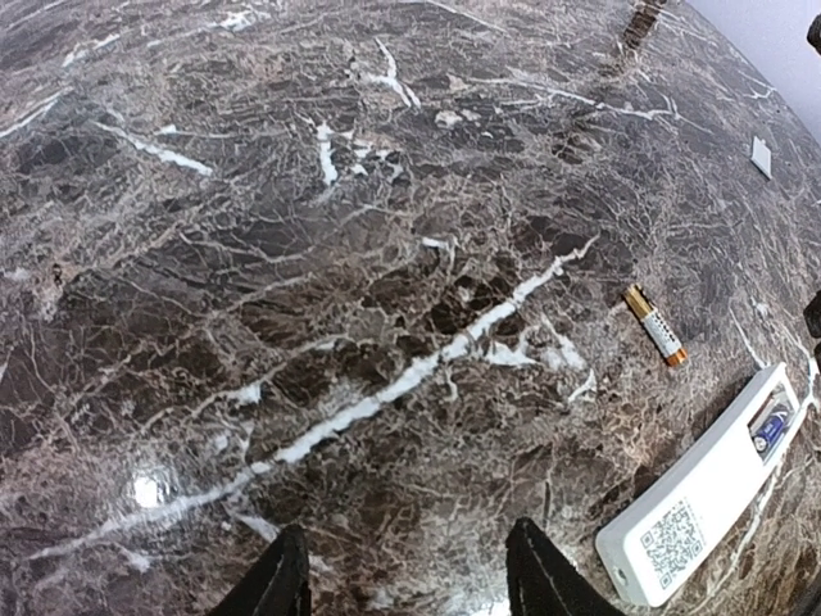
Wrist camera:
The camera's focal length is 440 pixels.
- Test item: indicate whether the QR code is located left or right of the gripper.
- right
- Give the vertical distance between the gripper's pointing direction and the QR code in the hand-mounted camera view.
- down: 4.0 cm
